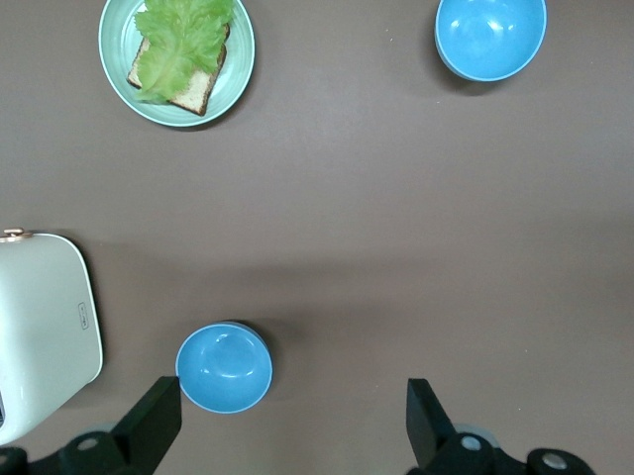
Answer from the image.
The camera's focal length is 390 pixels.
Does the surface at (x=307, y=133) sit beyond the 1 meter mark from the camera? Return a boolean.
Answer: false
